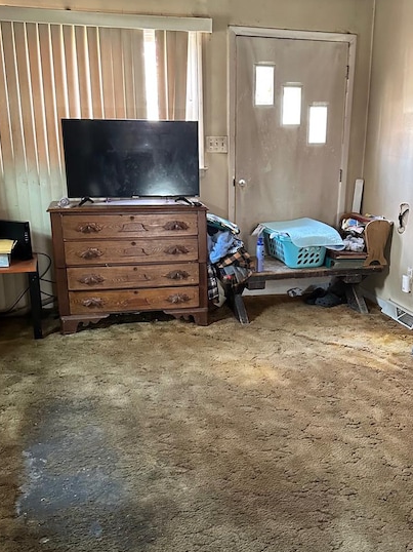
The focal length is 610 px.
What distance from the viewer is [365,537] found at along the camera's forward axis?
2.06 metres

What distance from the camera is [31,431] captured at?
285 cm

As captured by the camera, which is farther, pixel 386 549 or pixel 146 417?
pixel 146 417

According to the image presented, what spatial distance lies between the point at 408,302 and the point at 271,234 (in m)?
1.12

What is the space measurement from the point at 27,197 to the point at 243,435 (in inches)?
98.9

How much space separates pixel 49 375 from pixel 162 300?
0.98m

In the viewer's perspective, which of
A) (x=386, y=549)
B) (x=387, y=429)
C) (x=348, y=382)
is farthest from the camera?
(x=348, y=382)

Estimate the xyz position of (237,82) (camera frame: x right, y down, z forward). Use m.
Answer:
(0.23, -1.41, 4.56)

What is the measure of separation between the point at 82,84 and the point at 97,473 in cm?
281

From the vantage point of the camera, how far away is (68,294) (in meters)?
4.05

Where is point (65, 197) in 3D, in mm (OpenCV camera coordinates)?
(-995, -550, 4453)

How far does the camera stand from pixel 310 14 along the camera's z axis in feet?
15.0

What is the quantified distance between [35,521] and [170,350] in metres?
1.71

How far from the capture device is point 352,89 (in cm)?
475

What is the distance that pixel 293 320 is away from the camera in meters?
4.34

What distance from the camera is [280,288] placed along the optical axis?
16.2ft

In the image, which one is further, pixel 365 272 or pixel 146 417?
pixel 365 272

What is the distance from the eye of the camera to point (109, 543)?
81.5 inches

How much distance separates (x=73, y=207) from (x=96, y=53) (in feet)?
3.67

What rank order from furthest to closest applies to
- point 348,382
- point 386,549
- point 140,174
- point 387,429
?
point 140,174, point 348,382, point 387,429, point 386,549

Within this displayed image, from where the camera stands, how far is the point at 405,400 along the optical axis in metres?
3.08

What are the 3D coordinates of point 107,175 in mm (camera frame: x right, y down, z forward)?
(-656, -661, 4175)
